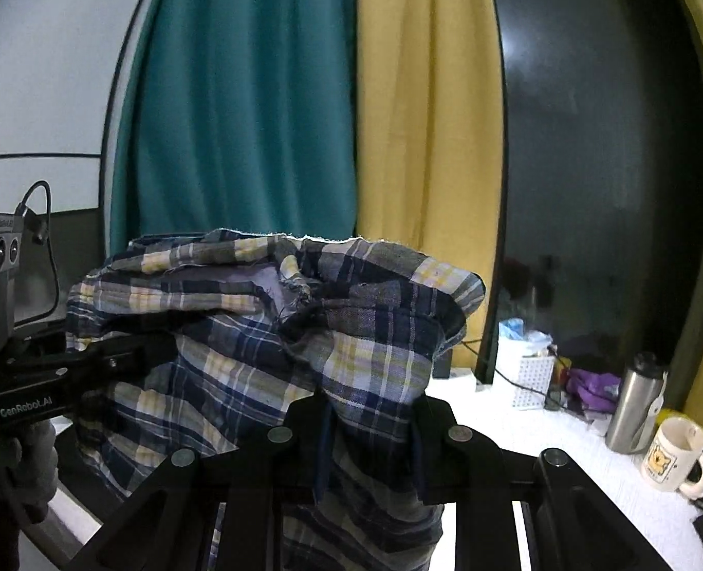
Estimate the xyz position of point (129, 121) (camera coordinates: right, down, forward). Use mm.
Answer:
(-523, -383, 528)

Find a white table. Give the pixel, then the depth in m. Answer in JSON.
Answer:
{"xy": [551, 435], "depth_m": 0.413}

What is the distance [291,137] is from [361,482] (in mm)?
612

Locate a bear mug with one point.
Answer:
(674, 456)

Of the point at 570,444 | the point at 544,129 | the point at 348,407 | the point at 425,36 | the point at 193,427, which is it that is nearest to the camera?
the point at 348,407

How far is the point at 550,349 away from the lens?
1.551 ft

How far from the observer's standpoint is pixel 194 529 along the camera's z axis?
0.050m

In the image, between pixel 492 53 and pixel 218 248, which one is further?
pixel 492 53

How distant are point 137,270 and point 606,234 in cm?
77.1

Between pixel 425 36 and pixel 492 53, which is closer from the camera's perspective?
pixel 492 53

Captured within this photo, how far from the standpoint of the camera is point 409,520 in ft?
0.275

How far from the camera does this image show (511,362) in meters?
0.499

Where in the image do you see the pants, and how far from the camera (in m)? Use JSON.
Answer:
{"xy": [279, 353], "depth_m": 0.117}

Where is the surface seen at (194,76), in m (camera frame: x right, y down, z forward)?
(-0.387, -0.504, 0.574)

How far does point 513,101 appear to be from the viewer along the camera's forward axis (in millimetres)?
513

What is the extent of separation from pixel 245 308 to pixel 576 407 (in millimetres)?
618

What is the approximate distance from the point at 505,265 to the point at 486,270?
0.079 metres

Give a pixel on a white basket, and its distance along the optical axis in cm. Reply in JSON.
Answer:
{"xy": [525, 374], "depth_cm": 48.7}

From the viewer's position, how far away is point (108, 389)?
12.8 cm

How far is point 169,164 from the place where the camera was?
0.637 meters

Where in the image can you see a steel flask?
(633, 404)

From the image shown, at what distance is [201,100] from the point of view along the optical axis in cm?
60.1
